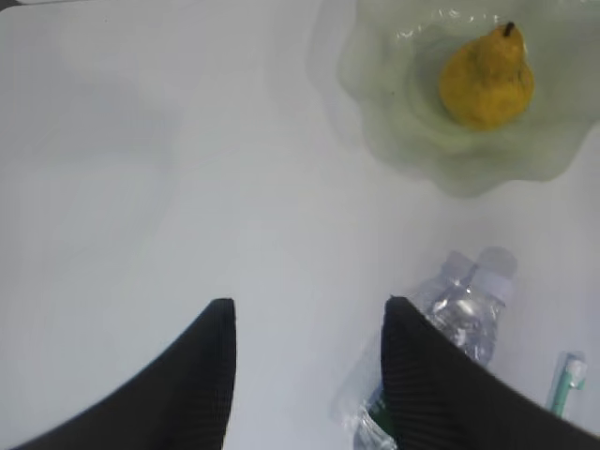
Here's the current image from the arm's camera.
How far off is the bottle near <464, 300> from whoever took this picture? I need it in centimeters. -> That's 40.2 centimeters.
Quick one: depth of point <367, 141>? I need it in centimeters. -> It's 42.3 centimeters away.
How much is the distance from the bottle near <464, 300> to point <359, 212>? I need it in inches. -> 4.6 inches or so.
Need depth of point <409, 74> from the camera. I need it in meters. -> I'd say 0.426 meters.
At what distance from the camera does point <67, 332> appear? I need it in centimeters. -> Roughly 42.1 centimeters from the viewpoint.
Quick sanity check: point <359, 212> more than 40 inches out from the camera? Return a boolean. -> false
